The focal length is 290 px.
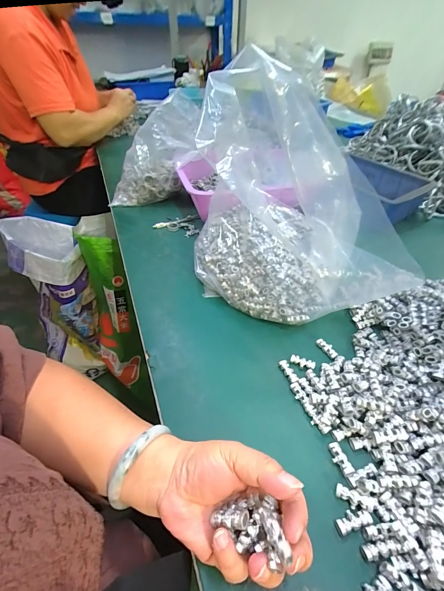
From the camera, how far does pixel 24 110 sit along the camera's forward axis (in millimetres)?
757

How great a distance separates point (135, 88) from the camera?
4.282ft

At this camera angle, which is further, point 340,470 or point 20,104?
point 20,104

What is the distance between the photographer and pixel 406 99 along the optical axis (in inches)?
34.04

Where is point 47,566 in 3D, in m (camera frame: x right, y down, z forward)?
(-0.092, 0.142, 0.152)

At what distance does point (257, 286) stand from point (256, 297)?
0.019 m

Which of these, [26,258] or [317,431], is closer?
[317,431]

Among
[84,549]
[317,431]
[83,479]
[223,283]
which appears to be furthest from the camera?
[223,283]

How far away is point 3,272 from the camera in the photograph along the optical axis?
139.6 cm

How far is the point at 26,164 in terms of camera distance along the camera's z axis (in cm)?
85.9

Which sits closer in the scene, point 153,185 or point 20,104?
point 153,185

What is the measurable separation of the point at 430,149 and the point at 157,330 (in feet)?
2.753

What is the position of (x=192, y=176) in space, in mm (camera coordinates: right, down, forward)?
(-67, -268, 648)

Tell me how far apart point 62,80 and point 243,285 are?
71.0 cm

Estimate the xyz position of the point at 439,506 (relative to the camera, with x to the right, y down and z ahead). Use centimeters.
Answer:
(17.5, 17.1, 23.4)

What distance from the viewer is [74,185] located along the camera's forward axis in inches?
37.03

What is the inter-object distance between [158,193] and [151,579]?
60.6cm

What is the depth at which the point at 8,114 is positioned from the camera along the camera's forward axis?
31.36 inches

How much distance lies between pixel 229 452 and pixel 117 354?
0.776 m

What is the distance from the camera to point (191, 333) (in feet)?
1.265

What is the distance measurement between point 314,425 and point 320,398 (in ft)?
0.091

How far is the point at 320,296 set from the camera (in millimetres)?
402

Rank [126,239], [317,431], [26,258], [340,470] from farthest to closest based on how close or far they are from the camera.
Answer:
[26,258] → [126,239] → [317,431] → [340,470]
